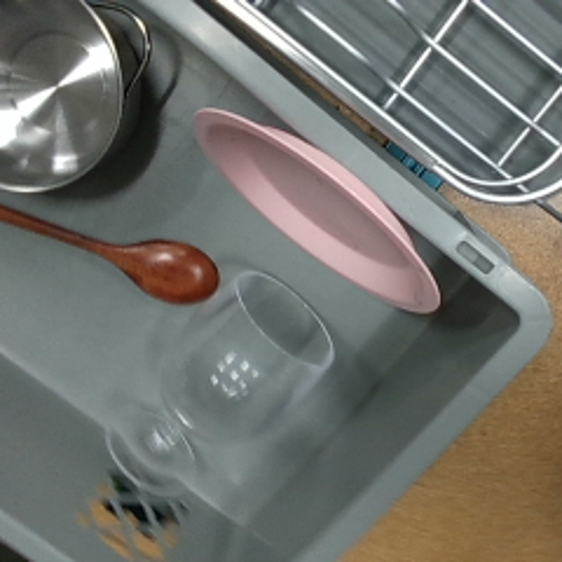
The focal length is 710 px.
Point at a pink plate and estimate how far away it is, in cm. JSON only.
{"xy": [291, 181], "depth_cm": 41.6}
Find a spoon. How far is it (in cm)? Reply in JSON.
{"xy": [169, 270], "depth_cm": 46.6}
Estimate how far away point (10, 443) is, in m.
0.44
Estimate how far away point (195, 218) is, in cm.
47.0
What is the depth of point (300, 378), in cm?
41.8
